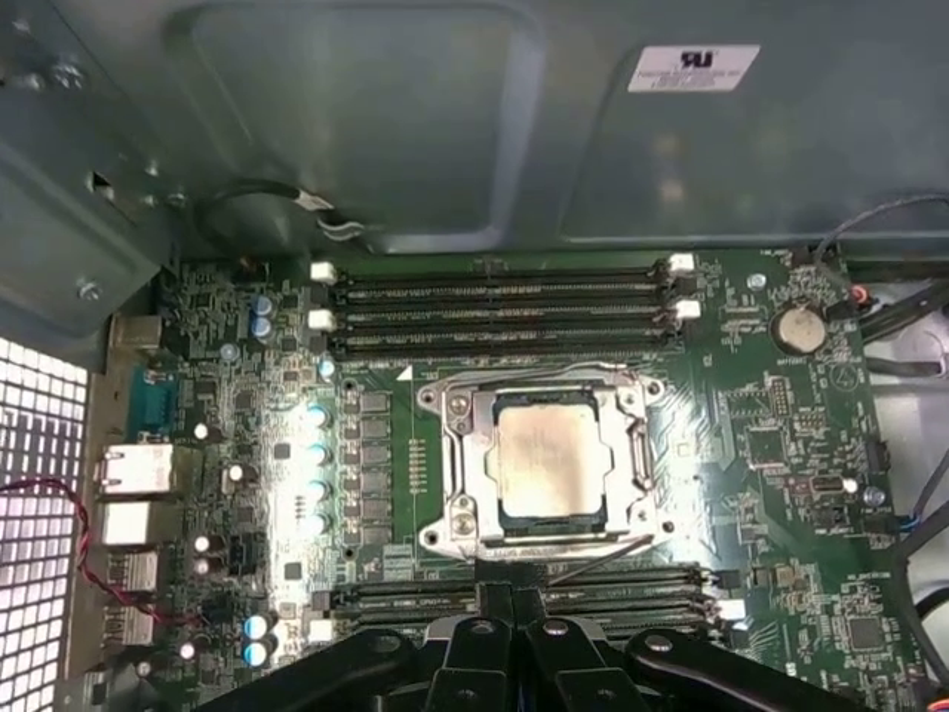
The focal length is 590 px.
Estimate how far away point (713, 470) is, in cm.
24.3
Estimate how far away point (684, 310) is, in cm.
23.9
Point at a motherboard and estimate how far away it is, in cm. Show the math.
Position in the image: (364, 426)
Edge pixels: (106, 478), (887, 479)
Span in the image = √((887 − 106)² + (479 − 478)²) = 781 px
Real span ≈ 30.6 cm
Distance from the camera = focal length × real span ÷ span in the image = 590 × 30.6 ÷ 781 = 23.1 cm
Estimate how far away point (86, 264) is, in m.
0.173
